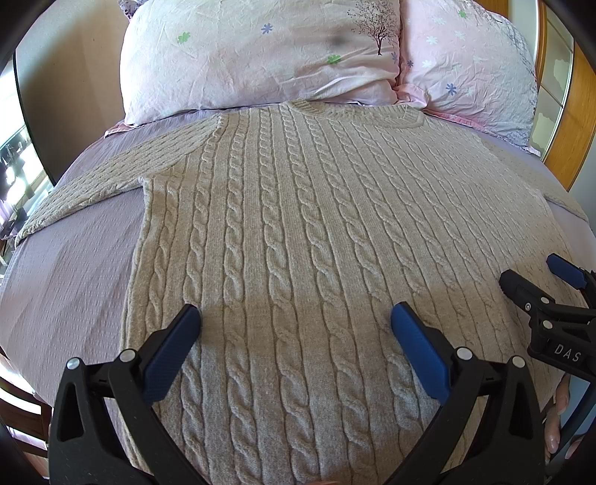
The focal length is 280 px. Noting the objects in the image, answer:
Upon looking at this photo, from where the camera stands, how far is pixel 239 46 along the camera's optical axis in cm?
24.6

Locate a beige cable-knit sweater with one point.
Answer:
(298, 238)

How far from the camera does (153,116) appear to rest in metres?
0.316

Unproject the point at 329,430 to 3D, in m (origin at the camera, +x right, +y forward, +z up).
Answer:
(0.011, 0.086, -0.081)

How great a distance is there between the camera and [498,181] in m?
0.211

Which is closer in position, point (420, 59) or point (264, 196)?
point (264, 196)

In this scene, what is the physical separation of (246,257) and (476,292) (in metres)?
0.149

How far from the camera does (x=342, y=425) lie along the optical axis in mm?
88

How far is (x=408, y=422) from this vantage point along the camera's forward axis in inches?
3.39

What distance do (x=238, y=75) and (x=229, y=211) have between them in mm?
250

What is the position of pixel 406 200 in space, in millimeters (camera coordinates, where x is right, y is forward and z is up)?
(81, 178, 39)

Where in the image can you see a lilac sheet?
(63, 283)

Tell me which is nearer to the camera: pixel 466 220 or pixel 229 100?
pixel 466 220

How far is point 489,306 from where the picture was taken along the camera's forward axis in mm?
121

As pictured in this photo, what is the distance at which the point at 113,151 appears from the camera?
11.04 inches

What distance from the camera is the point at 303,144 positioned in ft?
0.762

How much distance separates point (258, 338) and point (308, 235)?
0.236ft

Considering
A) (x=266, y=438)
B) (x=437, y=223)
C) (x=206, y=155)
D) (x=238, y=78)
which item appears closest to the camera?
(x=266, y=438)

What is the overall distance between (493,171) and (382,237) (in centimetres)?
21.8
